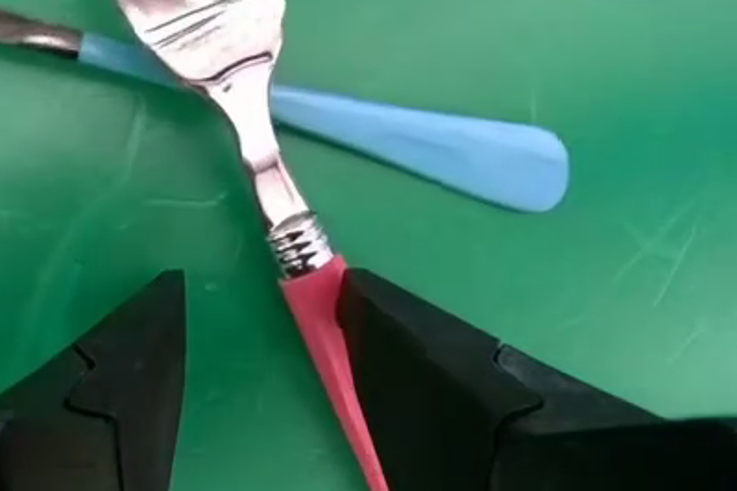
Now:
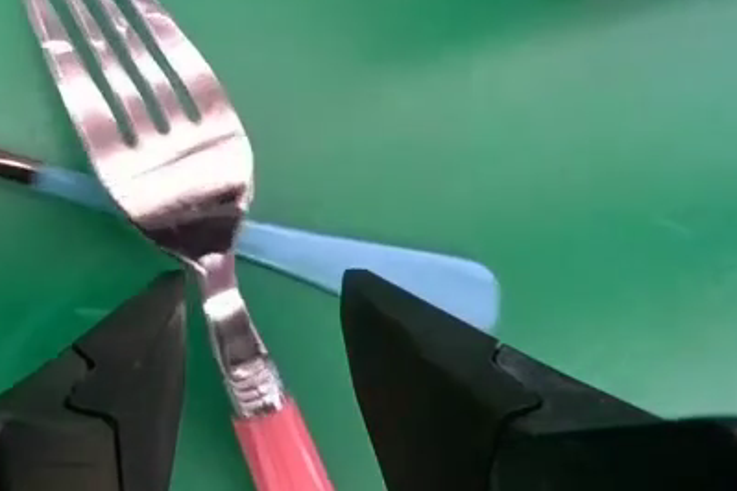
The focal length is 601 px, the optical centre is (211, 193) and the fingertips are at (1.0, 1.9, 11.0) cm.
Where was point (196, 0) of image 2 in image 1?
out of view
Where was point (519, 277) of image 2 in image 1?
[589, 148]
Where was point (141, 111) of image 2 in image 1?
out of view
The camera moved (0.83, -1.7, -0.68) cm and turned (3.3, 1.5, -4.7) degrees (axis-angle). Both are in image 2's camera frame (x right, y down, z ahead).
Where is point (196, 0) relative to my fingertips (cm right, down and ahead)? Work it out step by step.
Match in image 1: out of view, so can't triangulate
Depth by eye: about 12.6 cm
Right of the camera = (x - centre x) * depth / focal length = (196 - 211) * 12.6 / 601 = -0.3 cm
Down from the camera = (y - centre y) * depth / focal length = (0 - 193) * 12.6 / 601 = -4.0 cm
Offset = (right, down, depth) - fingertips = (-0.3, -4.0, 12.6) - (1.0, 1.9, 11.0) = (-1.3, -5.9, 1.6) cm
Between the fingers? no
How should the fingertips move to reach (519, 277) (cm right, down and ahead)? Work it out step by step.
Match in image 1: (589, 148)
Lens distortion: small
Without the rotation = (589, 148) rotated by (-3.3, -1.5, 4.7) degrees = (568, 213)
Parallax in y = 213 - 277 = -64 px
Pixels from centre = 213 - 193 = 20 px
Depth = (focal length * move down - pixels from centre * move ahead) / parallax = (601 * (-1.7) - 20 * (-0.68)) / (-64) = (-1021.7 - (-13.6)) / (-64) = -1008.1 / (-64) = 15.8 cm
Right of the camera = (x - centre x) * depth / focal length = (519 - 211) * 15.8 / 601 = 8.1 cm
Down from the camera = (y - centre y) * depth / focal length = (277 - 193) * 15.8 / 601 = 2.2 cm
Offset = (right, down, depth) - fingertips = (8.1, 2.2, 15.8) - (1.0, 1.9, 11.0) = (7.1, 0.3, 4.8) cm
Between the fingers? no
